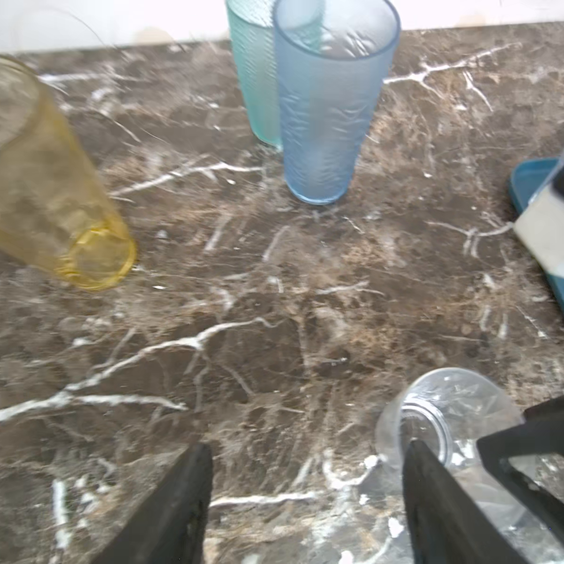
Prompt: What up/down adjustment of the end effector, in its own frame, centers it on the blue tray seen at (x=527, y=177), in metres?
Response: 0.027 m up

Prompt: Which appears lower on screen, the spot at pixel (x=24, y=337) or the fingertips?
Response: the fingertips

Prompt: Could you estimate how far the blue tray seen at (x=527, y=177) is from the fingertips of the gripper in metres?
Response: 0.371 m

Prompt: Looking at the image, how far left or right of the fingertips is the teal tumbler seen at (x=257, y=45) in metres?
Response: 0.037 m left

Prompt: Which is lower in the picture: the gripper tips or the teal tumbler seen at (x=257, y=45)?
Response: the gripper tips

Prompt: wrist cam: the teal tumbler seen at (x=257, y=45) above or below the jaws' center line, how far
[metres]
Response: 0.130 m up

